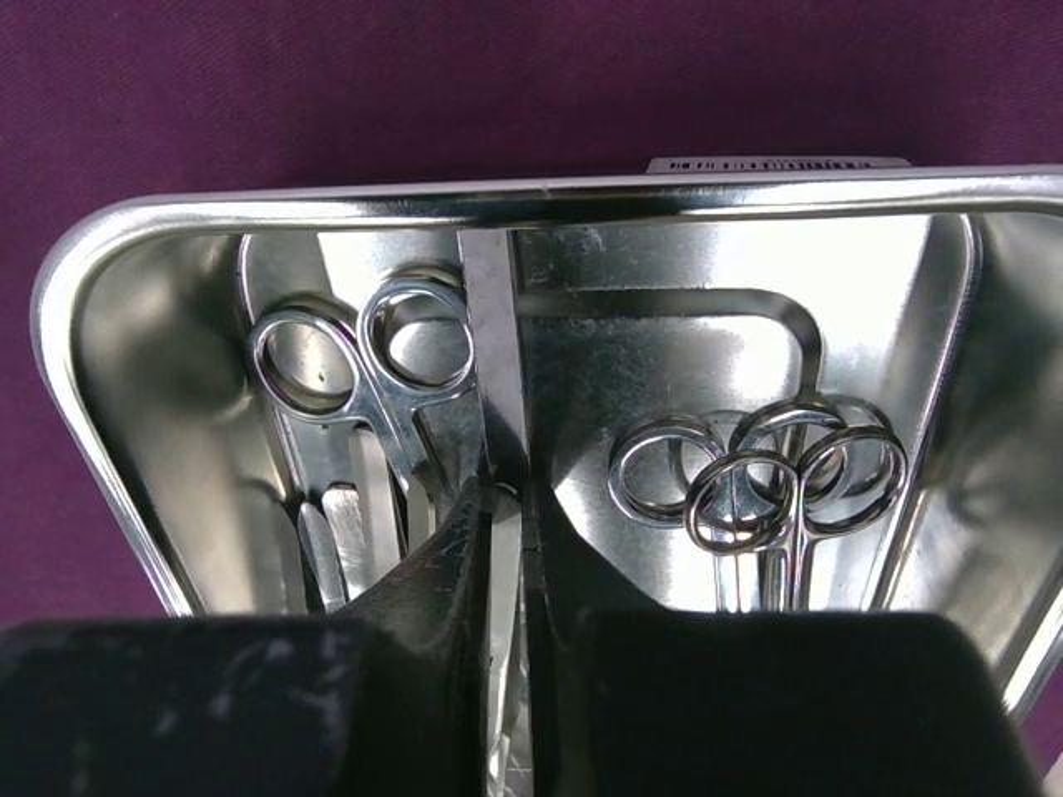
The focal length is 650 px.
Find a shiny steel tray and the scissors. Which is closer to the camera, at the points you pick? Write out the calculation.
Shiny steel tray: at (899, 289), depth ≈ 12.2 cm
Scissors: at (386, 399), depth ≈ 14.2 cm
Depths: 12.2 < 14.2
Answer: shiny steel tray
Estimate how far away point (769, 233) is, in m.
0.119
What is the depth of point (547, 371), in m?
0.136
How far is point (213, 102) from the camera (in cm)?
11.5
